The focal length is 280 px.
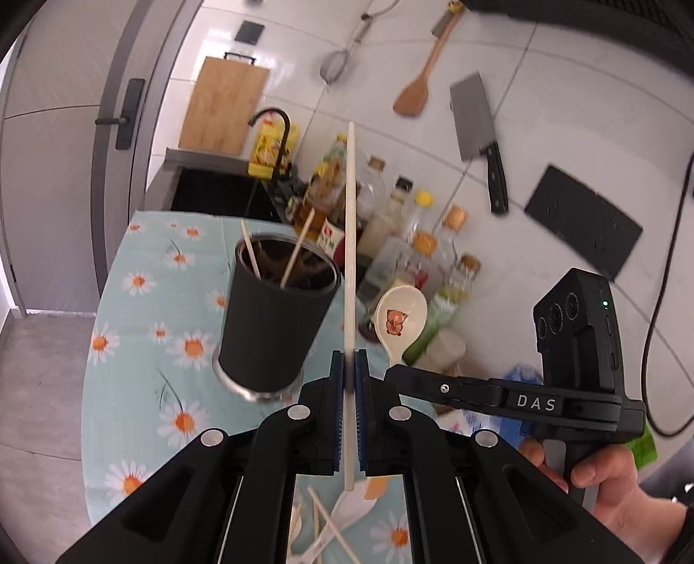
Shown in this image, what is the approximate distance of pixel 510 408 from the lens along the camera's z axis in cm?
10.6

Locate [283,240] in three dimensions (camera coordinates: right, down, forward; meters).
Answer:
(-0.069, -0.046, 0.298)

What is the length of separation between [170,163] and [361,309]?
87.6cm

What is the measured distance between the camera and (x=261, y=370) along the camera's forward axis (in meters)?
0.274

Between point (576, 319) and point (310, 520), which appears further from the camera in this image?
point (310, 520)

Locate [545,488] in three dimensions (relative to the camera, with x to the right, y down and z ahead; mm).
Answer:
(48, 49, 40)

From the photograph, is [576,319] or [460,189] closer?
[576,319]

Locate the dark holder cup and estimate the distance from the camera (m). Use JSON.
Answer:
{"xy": [278, 313], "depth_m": 0.230}

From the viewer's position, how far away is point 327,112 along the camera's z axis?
34.36 inches

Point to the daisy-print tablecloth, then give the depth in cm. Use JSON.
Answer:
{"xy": [138, 349], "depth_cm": 26.6}

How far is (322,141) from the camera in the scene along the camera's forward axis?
2.881 ft

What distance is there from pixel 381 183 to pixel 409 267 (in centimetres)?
22.6

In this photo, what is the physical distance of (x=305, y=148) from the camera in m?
0.993

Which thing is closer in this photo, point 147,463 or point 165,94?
point 147,463

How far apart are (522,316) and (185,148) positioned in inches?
43.73

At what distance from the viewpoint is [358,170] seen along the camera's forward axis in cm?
55.1

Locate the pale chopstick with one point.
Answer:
[351, 240]

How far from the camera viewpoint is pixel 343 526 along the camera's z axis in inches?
7.80

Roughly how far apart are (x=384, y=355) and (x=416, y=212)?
0.815ft

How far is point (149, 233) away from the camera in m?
0.447
